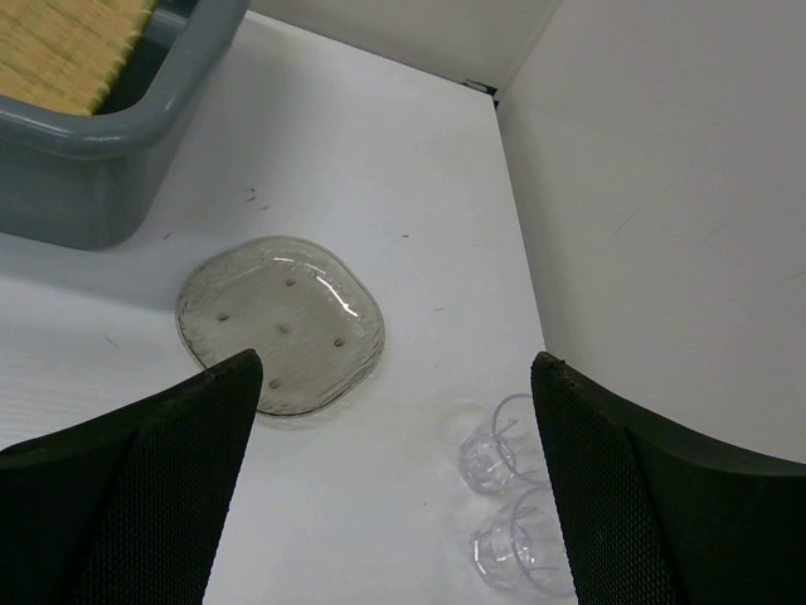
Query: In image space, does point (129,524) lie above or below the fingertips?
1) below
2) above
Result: 1) below
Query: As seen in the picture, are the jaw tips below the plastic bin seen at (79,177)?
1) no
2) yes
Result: 2) yes
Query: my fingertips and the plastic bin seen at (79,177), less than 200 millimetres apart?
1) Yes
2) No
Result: 2) No
